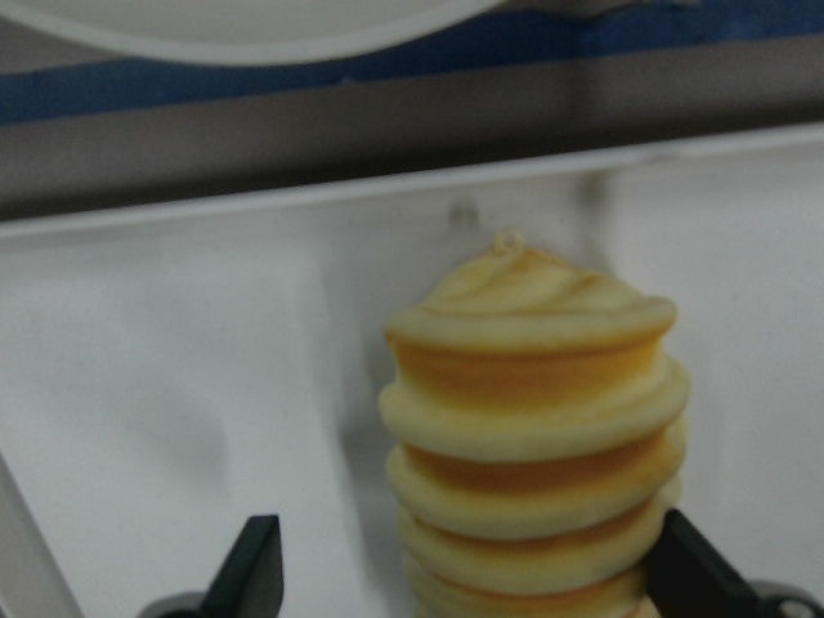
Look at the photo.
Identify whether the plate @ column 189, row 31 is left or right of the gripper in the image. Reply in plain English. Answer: The answer is left.
